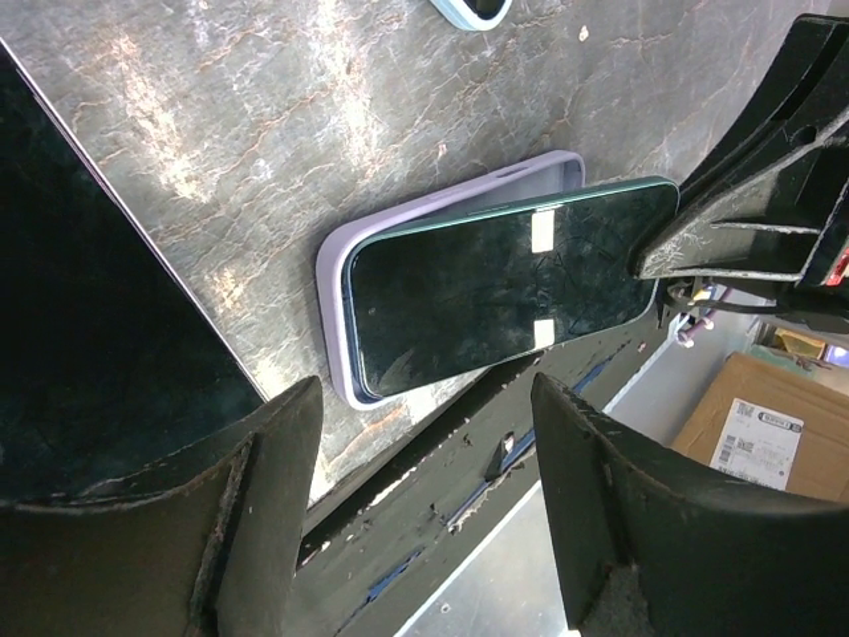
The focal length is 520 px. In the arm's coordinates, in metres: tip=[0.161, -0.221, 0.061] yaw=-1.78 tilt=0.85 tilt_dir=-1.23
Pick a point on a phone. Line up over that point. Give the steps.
Phone: at (455, 292)
Spot straight below the gripper: (330, 330)
Gap right in the picture ≈ 0.047 m
Gap up in the picture ≈ 0.005 m
Picture right, in the arm's axes = (cos(yaw), sin(yaw)) = (cos(-1.78), sin(-1.78)) = (-0.208, -0.978)
Picture up, in the arm's axes = (-sin(yaw), cos(yaw)) = (0.978, -0.208)
Move = gap right × picture right + gap up × picture up = 0.047 × (-0.208, -0.978) + 0.005 × (0.978, -0.208) = (-0.005, -0.047) m
New position = tip + move = (0.161, -0.221) + (-0.005, -0.047) = (0.156, -0.268) m
Length of the move = √((-0.005)² + (-0.047)²) = 0.047 m
Lined up to begin with (within 0.02 m)? 0.047 ≥ 0.02, so no
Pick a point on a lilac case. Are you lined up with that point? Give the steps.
Lilac case: at (552, 173)
Spot straight below the gripper: (330, 330)
Gap right in the picture ≈ 0.124 m
Gap up in the picture ≈ 0.037 m
Picture right, in the arm's axes = (cos(yaw), sin(yaw)) = (cos(-1.78), sin(-1.78)) = (-0.208, -0.978)
Picture up, in the arm's axes = (-sin(yaw), cos(yaw)) = (0.978, -0.208)
Move = gap right × picture right + gap up × picture up = 0.124 × (-0.208, -0.978) + 0.037 × (0.978, -0.208) = (0.010, -0.129) m
New position = tip + move = (0.161, -0.221) + (0.010, -0.129) = (0.171, -0.350) m
Length of the move = √(0.010² + (-0.129)²) = 0.129 m
Lined up (within 0.02 m)? 0.129 ≥ 0.02, so no
